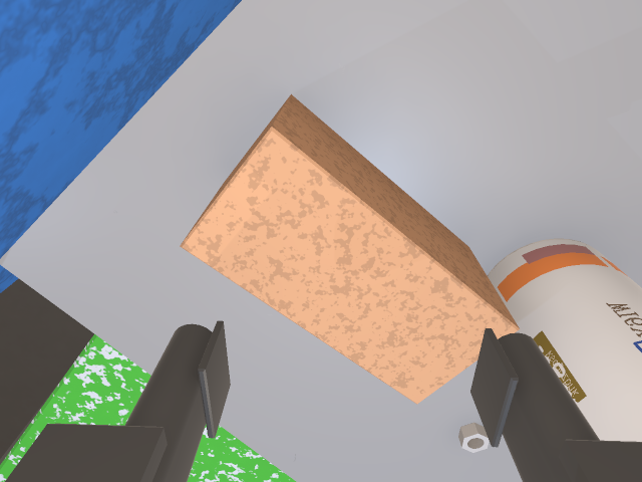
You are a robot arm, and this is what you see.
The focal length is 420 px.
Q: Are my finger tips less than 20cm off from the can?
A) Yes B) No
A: A) Yes
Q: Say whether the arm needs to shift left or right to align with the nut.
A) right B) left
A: A) right
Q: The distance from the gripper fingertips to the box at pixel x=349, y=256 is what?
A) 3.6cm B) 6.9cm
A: A) 3.6cm
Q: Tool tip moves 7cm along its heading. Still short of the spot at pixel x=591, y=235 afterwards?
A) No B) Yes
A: B) Yes
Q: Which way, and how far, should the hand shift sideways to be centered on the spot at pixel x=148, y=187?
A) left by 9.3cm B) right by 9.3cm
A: A) left by 9.3cm
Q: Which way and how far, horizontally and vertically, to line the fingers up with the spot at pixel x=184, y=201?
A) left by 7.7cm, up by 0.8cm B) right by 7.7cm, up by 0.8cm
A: A) left by 7.7cm, up by 0.8cm
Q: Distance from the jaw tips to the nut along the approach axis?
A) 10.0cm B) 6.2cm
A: A) 10.0cm
